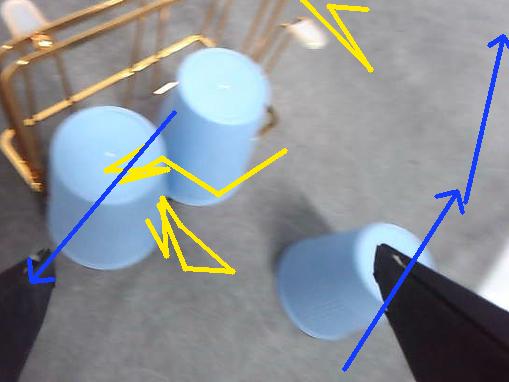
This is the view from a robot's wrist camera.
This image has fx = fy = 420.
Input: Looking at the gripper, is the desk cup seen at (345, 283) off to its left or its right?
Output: right
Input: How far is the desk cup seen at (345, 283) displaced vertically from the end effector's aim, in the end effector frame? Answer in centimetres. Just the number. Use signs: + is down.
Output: 11.2
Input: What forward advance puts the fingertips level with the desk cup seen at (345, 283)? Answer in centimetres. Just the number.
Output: 13.7
